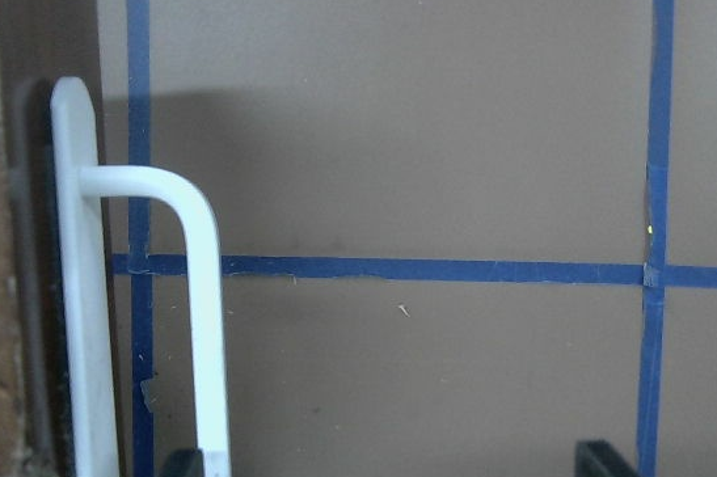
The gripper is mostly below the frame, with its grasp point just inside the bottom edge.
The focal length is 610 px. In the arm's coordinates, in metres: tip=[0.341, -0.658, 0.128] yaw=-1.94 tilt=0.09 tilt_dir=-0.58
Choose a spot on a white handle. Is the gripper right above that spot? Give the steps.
White handle: pixel (83, 181)
Going straight down, the gripper lands at: (364, 356)
Gap right in the picture ~ -0.069 m
Gap up in the picture ~ 0.073 m
Picture right, in the arm's axes = (cos(yaw), sin(yaw)) = (cos(-1.94), sin(-1.94)) = (-0.361, -0.933)
Picture up, in the arm's axes = (-sin(yaw), cos(yaw)) = (0.933, -0.361)
Move = gap right * picture right + gap up * picture up = -0.069 * (-0.361, -0.933) + 0.073 * (0.933, -0.361) = (0.093, 0.038) m
Target = tip + move = (0.341, -0.658) + (0.093, 0.038) = (0.434, -0.620) m
Distance to move = sqrt(0.093**2 + 0.038**2) = 0.100 m
Lined up (within 0.02 m)? 0.100 >= 0.02, so no
